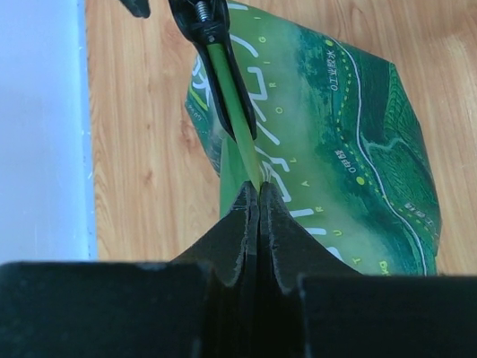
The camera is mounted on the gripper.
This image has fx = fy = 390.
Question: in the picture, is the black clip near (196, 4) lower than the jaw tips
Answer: No

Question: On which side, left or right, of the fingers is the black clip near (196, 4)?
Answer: Left

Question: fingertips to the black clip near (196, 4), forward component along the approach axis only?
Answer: About 0.066 m

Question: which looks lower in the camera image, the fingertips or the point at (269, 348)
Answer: The point at (269, 348)

